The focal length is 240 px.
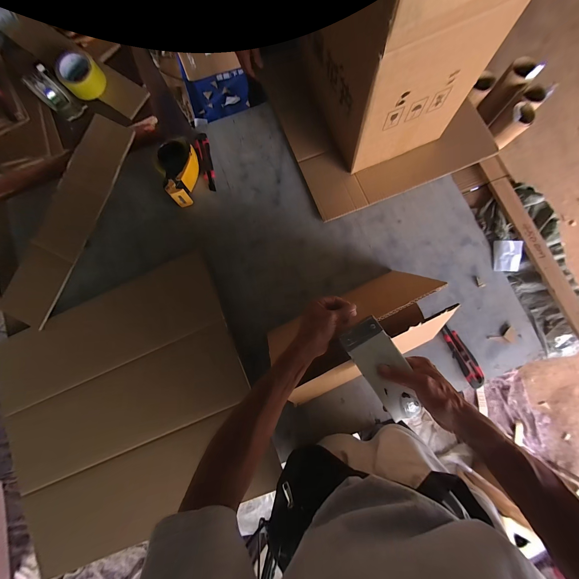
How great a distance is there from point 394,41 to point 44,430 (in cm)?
101.4

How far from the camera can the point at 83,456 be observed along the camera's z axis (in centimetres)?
61.5

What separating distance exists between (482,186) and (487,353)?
1.446 feet

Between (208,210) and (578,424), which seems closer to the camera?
(208,210)

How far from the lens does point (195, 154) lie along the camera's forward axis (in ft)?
2.206

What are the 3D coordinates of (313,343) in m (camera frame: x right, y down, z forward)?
(0.039, 0.085, 0.389)

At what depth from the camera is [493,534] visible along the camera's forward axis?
270mm

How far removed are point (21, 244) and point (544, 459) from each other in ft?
7.671

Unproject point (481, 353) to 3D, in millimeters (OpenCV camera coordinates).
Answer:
(466, 156, 594)

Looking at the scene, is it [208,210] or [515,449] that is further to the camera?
[208,210]

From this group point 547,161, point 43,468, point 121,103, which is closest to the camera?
point 43,468

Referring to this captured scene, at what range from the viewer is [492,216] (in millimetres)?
634

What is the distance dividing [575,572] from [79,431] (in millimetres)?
897

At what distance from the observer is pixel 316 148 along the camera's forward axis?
0.682m

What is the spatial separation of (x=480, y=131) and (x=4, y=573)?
2.655 meters

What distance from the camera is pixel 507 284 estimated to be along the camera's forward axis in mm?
612

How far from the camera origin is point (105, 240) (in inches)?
25.48

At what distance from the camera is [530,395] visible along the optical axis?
1279mm

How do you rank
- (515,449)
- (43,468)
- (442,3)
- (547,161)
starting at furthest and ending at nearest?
(547,161), (43,468), (442,3), (515,449)

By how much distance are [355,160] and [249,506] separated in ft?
5.517

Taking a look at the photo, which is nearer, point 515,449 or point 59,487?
point 515,449

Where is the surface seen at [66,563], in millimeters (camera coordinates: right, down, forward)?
(-533, 654, 584)

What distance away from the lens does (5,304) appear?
639 millimetres
